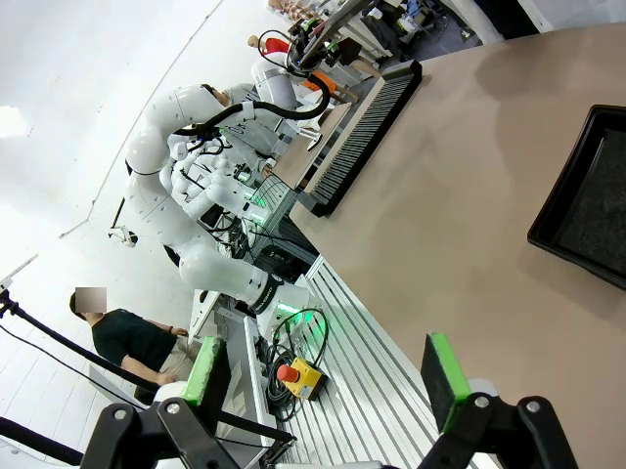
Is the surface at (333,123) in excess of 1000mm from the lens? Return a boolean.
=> True
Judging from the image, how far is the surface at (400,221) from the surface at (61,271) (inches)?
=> 165.6in or so.
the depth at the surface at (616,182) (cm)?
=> That's 25.4cm.
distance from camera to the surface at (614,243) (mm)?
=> 237mm or so.
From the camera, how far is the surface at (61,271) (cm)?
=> The surface at (61,271) sits about 338.5cm away.
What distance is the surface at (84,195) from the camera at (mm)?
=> I'd estimate 4697mm.
